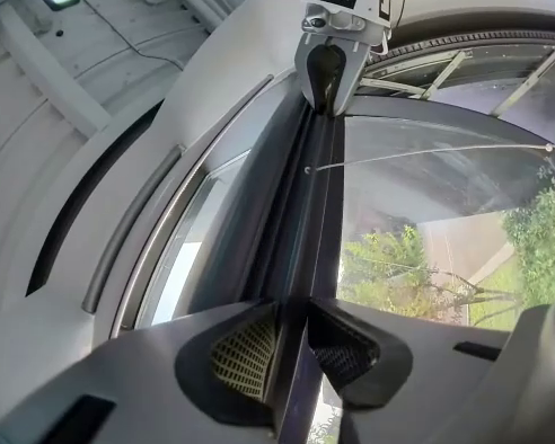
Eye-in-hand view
Depth of the surface at (248, 172) from the viewer? Answer in cm.
Answer: 15.4 cm
camera to the dark screen bar at (313, 219) distance pls
Answer in cm.
Answer: 13.2 cm
